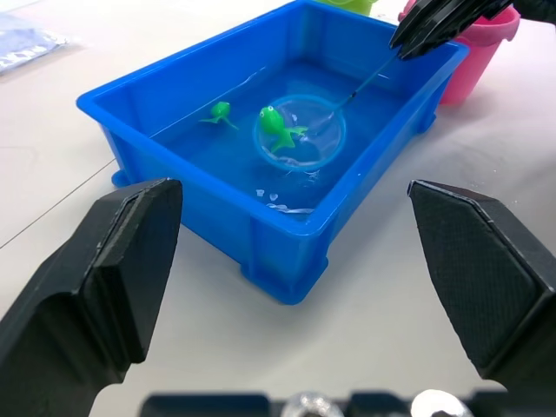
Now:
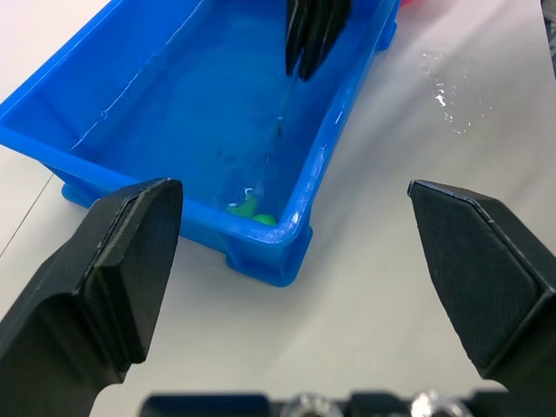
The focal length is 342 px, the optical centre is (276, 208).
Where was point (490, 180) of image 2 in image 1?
hidden
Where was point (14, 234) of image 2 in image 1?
[59, 200]
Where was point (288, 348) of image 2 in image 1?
[280, 368]
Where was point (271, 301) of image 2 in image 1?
[274, 319]
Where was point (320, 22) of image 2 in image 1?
moved
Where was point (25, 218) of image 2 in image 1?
[73, 189]
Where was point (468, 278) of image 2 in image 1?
on the gripper
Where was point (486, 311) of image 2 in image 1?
on the gripper
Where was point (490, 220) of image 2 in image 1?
on the gripper
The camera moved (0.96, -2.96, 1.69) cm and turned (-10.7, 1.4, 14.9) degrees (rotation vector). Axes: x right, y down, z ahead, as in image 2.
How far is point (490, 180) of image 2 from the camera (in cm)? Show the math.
In image 1: hidden, so can't triangulate
Depth by eye ≈ 25.6 cm
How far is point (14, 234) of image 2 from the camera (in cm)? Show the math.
In image 1: (59, 200)
Lens distortion: small
Corrected for the turn = (59, 200) rotated by (10.7, -1.4, -14.9) degrees = (43, 194)
Disparity in y = 194 - 234 = -40 px
Pixels from centre = 194 - 208 = -14 px
Depth = (focal length × move down - pixels from centre × move ahead) / disparity = (342 × (-2.96) - (-14) × 1.69) / (-40) = (-1012.32 - (-23.66)) / (-40) = -988.66 / (-40) = 24.7 cm
